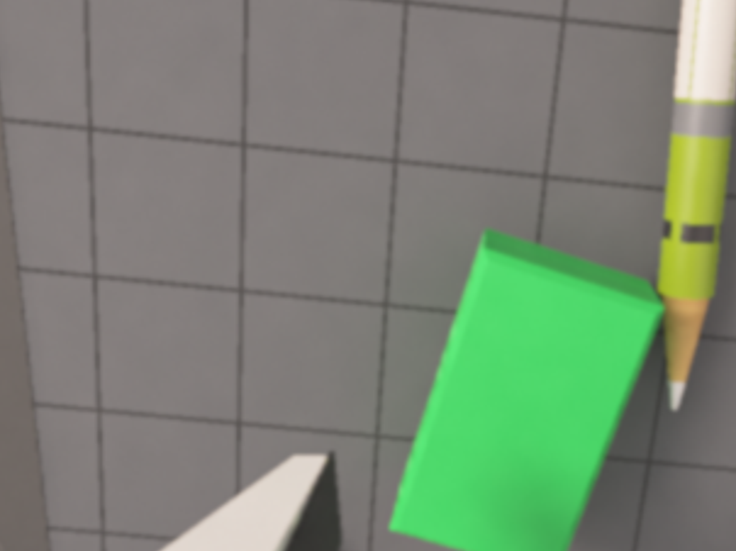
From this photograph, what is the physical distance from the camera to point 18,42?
0.15 meters

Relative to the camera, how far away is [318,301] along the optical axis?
0.15 meters

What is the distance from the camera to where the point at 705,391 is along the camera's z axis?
14.2cm

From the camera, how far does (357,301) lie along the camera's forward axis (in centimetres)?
14.9

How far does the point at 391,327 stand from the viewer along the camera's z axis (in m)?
0.15

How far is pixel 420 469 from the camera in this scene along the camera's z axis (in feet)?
0.44

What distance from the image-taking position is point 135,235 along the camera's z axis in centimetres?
15.3

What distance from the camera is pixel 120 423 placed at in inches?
6.39

